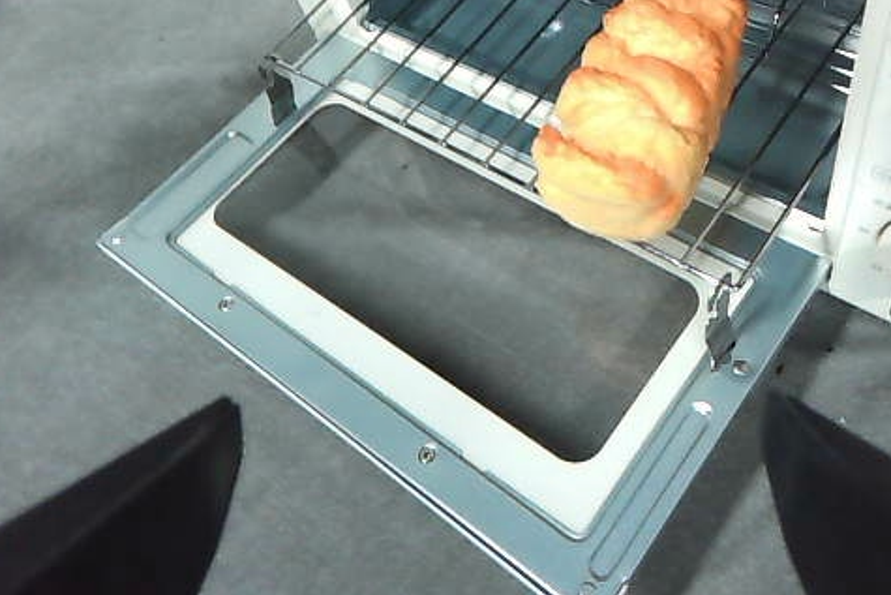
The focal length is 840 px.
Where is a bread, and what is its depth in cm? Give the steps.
Location: (625, 145)
Edge pixels: (579, 68), (717, 136)
Apparent size = √((717 - 579)² + (136 - 68)²) = 154 px
Physical size ≈ 5.6 cm
Distance from the camera = focal length · physical size / apparent size = 840 · 5.6 / 154 = 30.5 cm
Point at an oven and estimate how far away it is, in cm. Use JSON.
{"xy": [546, 376], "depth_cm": 37.7}
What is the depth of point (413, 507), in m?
0.35
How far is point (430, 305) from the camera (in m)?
0.41
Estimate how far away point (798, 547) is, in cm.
10.9
